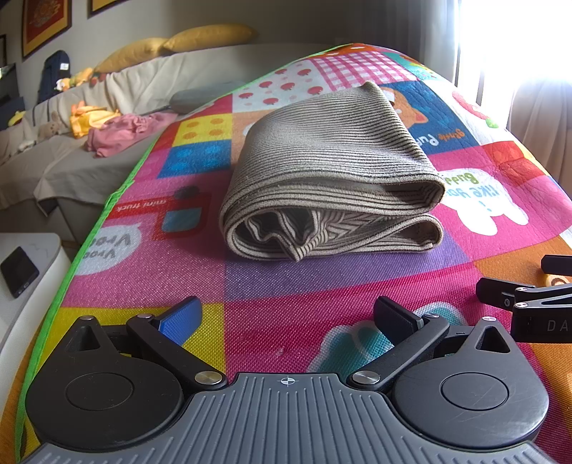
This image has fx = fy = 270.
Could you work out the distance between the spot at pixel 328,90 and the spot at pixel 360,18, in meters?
1.041 m
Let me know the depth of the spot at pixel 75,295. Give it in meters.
0.164 m
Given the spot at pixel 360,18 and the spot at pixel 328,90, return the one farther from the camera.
The spot at pixel 360,18
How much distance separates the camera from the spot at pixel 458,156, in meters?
0.339 m
